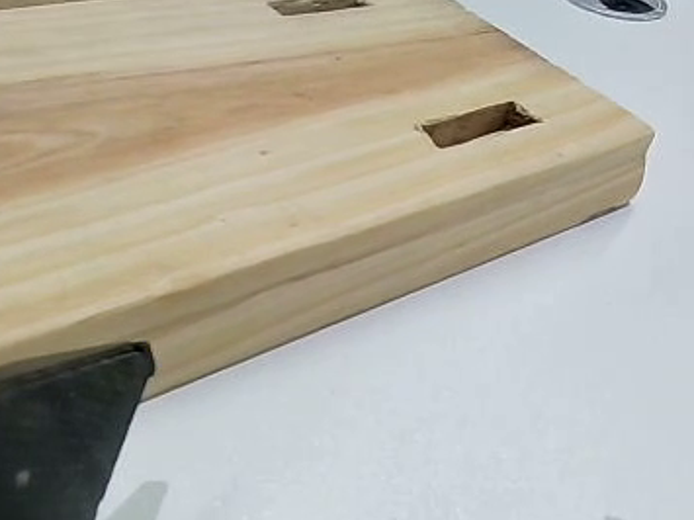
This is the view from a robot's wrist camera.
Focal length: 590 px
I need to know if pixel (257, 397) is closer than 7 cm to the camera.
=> No.
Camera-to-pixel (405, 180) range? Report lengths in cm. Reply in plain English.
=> Close to 14.9 cm.
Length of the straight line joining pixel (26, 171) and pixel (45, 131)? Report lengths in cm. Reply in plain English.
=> Somewhere around 1.6 cm.
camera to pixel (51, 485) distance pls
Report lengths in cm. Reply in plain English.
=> 7.7 cm from the camera.
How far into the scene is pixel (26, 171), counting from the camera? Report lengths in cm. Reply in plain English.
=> I'd say 14.7 cm.
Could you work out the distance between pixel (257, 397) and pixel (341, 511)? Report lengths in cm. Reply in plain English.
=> I'd say 3.2 cm.
